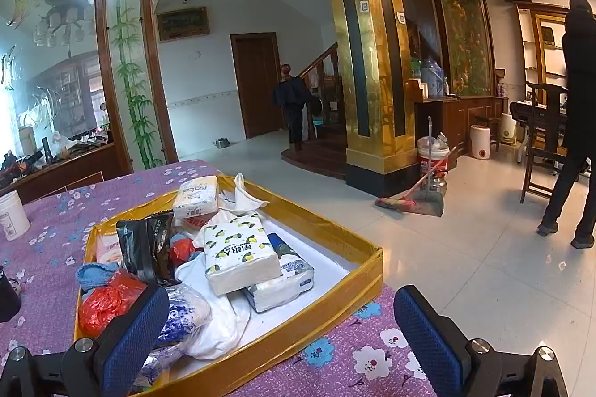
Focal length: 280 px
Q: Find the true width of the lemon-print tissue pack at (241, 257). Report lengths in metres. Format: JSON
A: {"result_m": 0.052}
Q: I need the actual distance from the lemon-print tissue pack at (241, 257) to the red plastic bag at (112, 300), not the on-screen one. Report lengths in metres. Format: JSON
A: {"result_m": 0.109}
